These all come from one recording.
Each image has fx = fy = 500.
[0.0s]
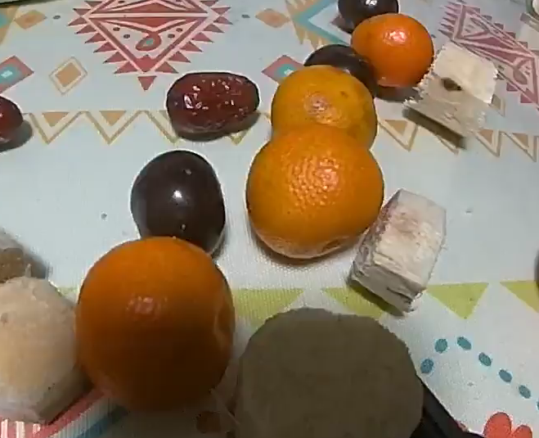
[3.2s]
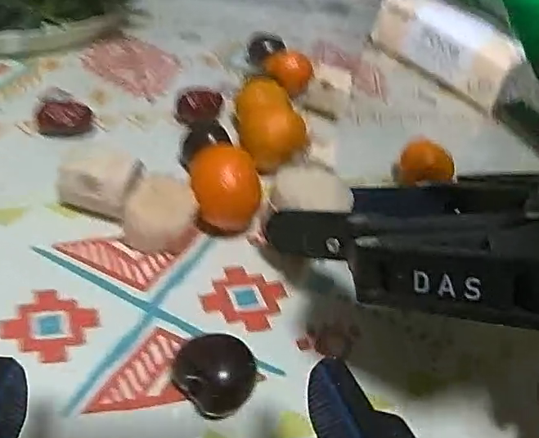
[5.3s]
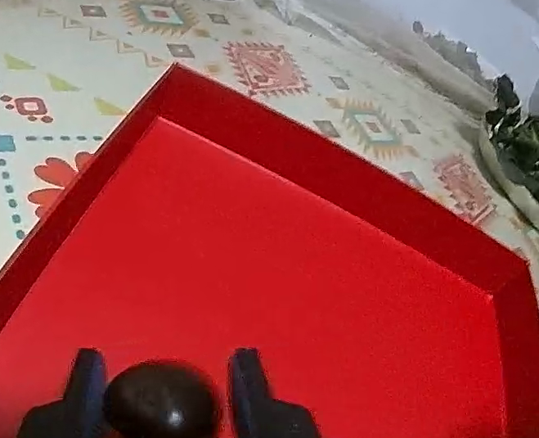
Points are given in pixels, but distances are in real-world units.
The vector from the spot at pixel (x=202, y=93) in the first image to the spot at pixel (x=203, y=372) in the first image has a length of 90 millimeters.
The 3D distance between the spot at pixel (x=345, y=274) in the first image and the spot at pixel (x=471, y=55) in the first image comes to 96 millimeters.
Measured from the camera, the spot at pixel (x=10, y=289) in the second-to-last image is 173 millimeters away.
